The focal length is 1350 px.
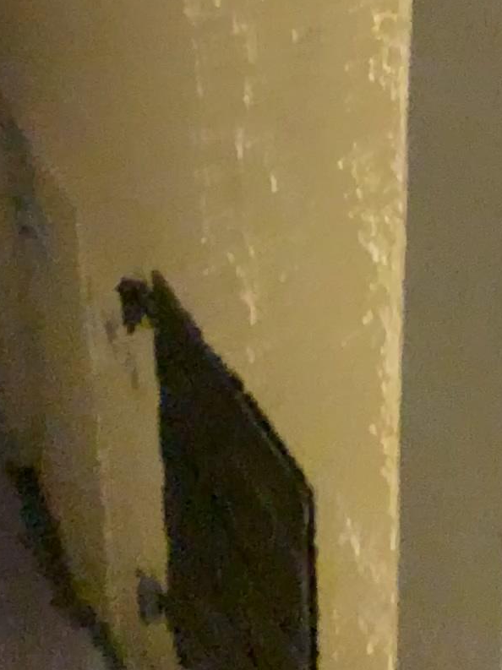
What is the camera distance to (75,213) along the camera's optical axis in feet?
8.93

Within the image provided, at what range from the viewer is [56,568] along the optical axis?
3911mm

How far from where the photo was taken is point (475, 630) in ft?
3.49

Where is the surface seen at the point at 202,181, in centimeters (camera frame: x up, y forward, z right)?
(19, 165, -6)

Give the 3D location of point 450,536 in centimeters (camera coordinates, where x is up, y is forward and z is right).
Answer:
(-16, 105, 16)

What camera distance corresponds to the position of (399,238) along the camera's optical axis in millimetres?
1071

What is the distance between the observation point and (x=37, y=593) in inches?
145

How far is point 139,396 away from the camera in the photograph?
2228mm

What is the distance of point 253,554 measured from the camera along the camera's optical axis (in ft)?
5.56

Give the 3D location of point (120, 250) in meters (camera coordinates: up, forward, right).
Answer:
(0.14, 2.26, -0.22)

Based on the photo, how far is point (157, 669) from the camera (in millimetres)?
2518

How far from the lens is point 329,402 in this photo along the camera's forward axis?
1304 mm
